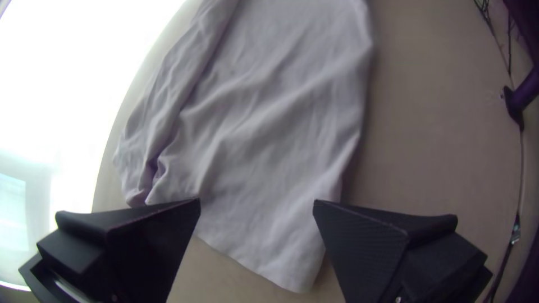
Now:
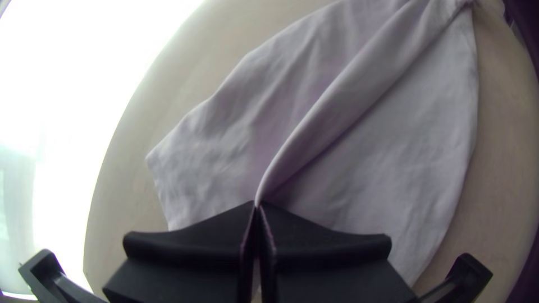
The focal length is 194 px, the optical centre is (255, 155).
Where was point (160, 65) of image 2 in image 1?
[129, 99]
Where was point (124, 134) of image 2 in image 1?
[112, 144]
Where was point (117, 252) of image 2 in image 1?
hidden
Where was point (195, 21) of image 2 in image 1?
[146, 65]
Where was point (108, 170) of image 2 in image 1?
[104, 168]
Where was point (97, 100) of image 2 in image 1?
[95, 125]
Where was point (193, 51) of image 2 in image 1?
[143, 88]
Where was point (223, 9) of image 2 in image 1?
[159, 55]
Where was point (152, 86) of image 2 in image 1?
[125, 112]
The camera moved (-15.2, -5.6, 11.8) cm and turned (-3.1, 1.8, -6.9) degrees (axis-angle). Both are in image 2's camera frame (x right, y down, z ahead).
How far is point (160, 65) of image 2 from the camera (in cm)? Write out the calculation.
Match in image 1: (129, 99)
Lens distortion: too large to triangulate
Depth ~ 24.0 cm
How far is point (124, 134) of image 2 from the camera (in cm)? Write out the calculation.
Match in image 1: (112, 144)
Lens distortion: too large to triangulate
Depth ~ 23.4 cm
